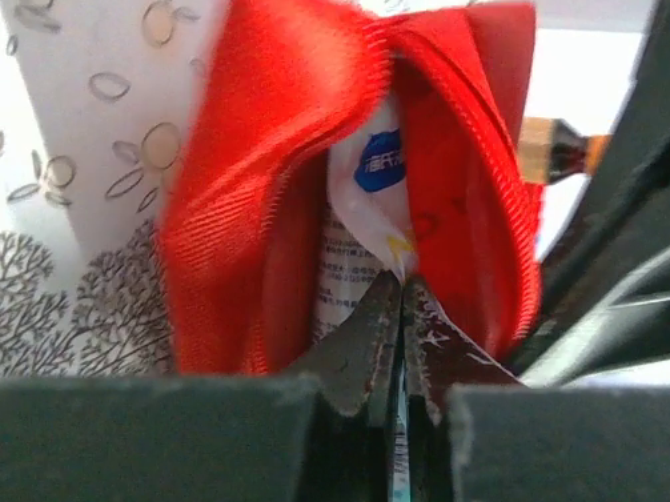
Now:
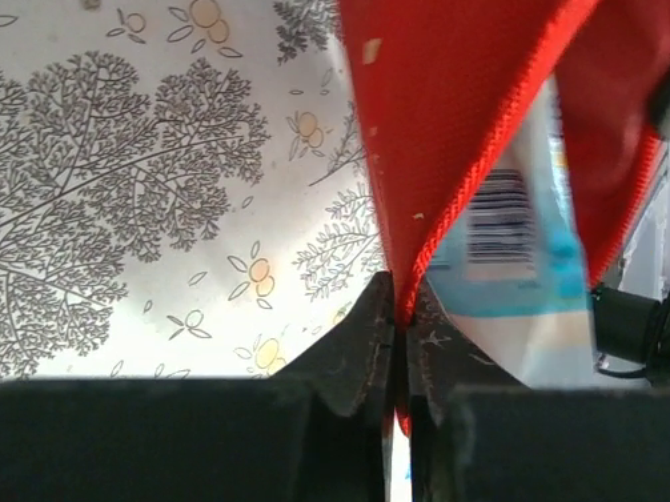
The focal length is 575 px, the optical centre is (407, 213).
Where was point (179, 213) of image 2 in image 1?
hidden
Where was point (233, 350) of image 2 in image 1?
out of view
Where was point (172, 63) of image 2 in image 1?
[109, 232]
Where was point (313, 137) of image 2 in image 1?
hidden
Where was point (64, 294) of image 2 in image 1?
out of view
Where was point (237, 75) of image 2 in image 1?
hidden
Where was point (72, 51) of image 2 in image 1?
out of view
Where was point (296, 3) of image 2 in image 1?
hidden
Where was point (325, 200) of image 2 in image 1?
hidden
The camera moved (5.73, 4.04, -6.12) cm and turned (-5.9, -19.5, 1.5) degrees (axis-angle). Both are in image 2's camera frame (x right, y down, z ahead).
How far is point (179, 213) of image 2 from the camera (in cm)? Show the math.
Same point in image 1: hidden, so can't triangulate
Estimated depth ≈ 19.1 cm
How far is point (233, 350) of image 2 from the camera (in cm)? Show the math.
Same point in image 1: out of view, so can't triangulate
Estimated depth ≈ 22.0 cm
